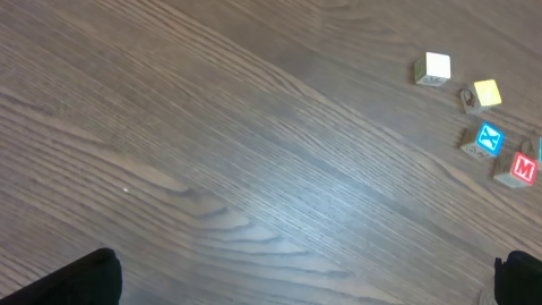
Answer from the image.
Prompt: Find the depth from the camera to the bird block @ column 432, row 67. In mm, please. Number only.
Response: 420

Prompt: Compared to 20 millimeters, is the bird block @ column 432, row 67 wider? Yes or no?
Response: yes

